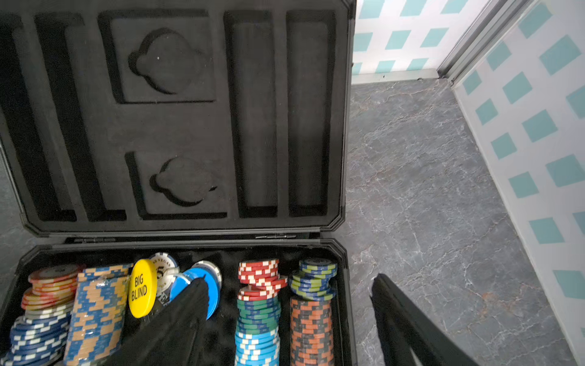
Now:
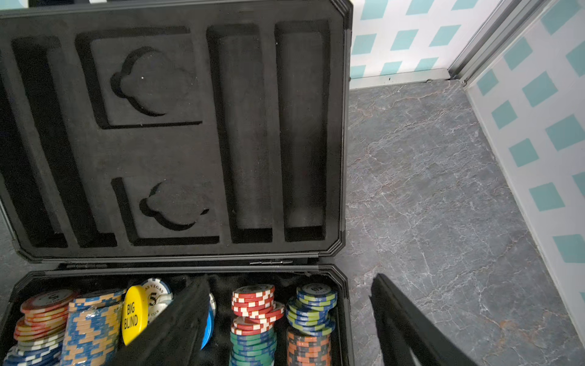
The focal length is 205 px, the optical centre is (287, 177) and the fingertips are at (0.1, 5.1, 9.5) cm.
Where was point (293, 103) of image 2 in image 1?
[299, 87]
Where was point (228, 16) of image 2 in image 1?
[244, 2]
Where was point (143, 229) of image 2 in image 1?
[152, 205]
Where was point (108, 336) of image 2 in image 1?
[117, 306]
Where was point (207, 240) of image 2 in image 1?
[214, 215]
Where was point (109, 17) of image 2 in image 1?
out of view
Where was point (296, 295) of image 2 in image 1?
[298, 267]
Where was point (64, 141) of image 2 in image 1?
[77, 116]
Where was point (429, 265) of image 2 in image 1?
[420, 244]
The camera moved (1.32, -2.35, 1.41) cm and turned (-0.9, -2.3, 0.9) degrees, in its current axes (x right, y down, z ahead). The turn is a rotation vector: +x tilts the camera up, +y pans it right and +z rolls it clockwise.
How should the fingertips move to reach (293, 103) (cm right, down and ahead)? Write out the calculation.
Same point in image 1: (299, 87)
Lens distortion: small, but non-square pixels can throw off triangulation
Estimated depth ≈ 18.1 cm
Right of the camera ≈ 0.6 cm
Down from the camera ≈ -6.1 cm
From the fingertips = (right, down, depth) - fingertips = (0.6, -6.1, 18.1) - (0.1, 5.1, 9.5) = (0.5, -11.2, 8.6) cm
Between the fingers? no
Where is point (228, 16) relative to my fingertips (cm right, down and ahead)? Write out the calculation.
Same point in image 1: (244, 2)
Lens distortion: small
Without the rotation = (244, 2) rotated by (0.9, 2.3, -0.9) degrees = (249, -2)
Shift in x = 249 - 228 = 21 px
Pixels from centre = 249 - 287 = -38 px
Depth = (focal length × move right - pixels from centre × move ahead) / shift = (205 × 1.32 - (-38) × 1.41) / 21 = (270.6 - (-53.58)) / 21 = 324.18 / 21 = 15.4 cm
Right of the camera ≈ -4.5 cm
Down from the camera ≈ -11.2 cm
From the fingertips = (right, down, depth) - fingertips = (-4.5, -11.2, 15.4) - (0.1, 5.1, 9.5) = (-4.6, -16.3, 5.9) cm
Between the fingers? no
